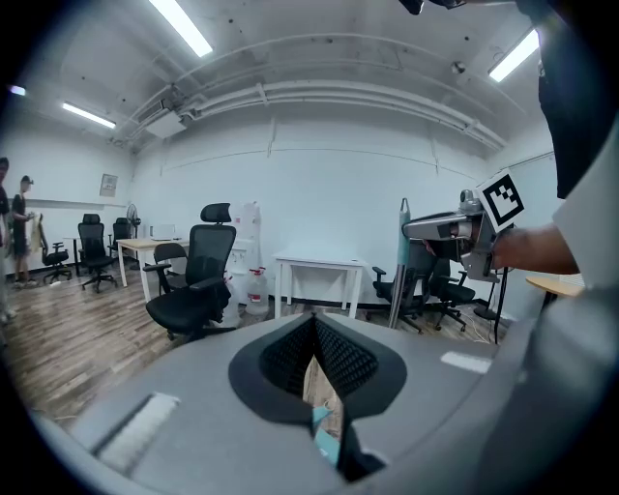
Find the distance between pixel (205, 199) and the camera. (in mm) 1937 mm
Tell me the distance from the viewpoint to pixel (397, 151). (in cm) 164.7 cm
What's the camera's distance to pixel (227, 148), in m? 1.839 m
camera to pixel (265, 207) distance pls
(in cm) 186.6 cm
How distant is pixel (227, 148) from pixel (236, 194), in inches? 32.5 in
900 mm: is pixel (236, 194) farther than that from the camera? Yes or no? Yes
